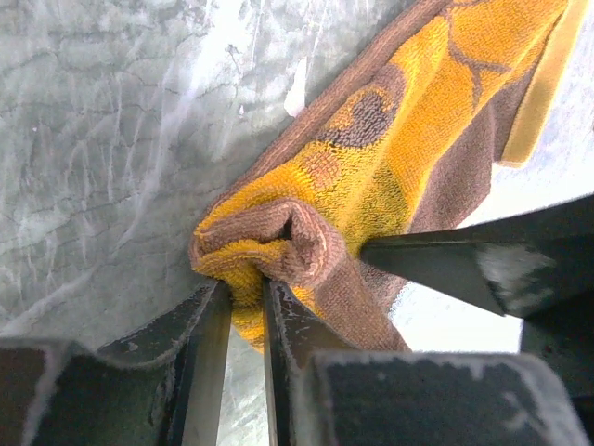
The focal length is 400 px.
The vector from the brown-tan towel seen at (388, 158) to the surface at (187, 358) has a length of 132 millimeters.
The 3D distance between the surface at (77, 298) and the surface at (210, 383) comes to 53 millimeters.
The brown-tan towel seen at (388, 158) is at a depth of 175 millimeters.
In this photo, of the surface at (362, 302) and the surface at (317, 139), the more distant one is the surface at (362, 302).
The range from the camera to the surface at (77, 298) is 113 millimeters.
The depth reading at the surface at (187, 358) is 68 millimeters.
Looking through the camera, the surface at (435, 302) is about 302 millimeters away.
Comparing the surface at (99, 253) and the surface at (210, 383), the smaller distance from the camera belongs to the surface at (210, 383).
